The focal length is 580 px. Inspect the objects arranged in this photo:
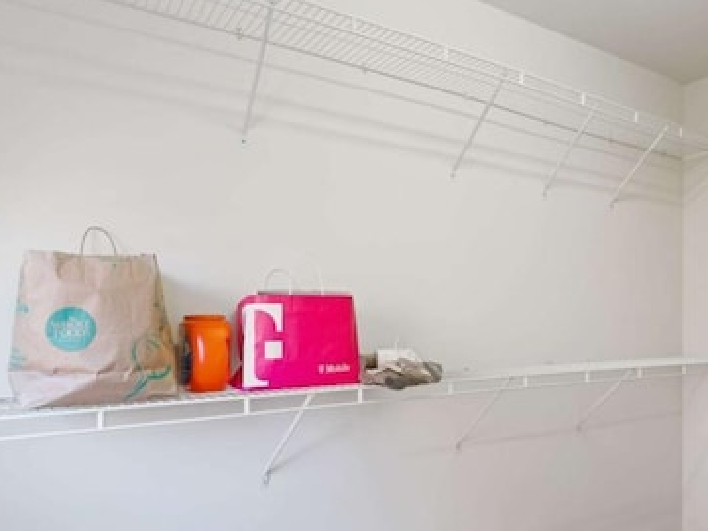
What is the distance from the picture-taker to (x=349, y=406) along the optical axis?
1.94m

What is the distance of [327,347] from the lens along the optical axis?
1.63 metres

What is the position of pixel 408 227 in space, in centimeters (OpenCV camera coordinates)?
(21, -14, 216)

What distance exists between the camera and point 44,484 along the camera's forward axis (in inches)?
63.0

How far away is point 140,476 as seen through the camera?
170 centimetres

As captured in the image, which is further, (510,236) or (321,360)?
(510,236)

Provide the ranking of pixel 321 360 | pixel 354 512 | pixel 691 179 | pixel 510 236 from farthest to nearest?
1. pixel 691 179
2. pixel 510 236
3. pixel 354 512
4. pixel 321 360

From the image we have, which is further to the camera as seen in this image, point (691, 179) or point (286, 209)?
point (691, 179)

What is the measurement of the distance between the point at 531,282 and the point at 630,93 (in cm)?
116

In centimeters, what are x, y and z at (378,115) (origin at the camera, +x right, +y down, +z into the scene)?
(10, -53, 213)

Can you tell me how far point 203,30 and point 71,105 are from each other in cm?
44

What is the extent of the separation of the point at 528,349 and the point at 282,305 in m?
1.23

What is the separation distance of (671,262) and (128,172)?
2545 mm

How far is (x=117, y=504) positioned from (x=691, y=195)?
9.59ft

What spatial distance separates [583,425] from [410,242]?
1214 mm

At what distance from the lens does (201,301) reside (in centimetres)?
181

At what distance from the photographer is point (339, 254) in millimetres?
2020

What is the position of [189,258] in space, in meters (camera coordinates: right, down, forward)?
(-0.47, -0.01, 1.81)

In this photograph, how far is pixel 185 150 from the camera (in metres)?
1.84

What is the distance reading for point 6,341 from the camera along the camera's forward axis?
1612mm

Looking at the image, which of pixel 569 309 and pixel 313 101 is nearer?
pixel 313 101

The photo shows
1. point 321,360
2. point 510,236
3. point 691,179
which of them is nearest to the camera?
point 321,360

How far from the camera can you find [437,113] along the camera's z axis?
224cm
